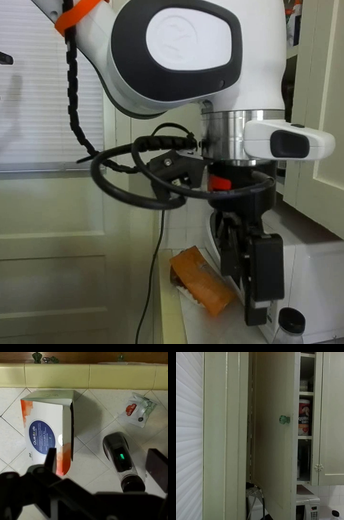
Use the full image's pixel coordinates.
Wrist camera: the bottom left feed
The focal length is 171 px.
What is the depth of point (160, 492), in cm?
40.5
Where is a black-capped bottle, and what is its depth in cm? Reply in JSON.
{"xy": [123, 461], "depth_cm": 37.0}
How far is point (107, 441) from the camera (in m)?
0.429
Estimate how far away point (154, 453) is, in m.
0.146
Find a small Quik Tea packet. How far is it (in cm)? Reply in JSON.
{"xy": [138, 410], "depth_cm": 42.7}
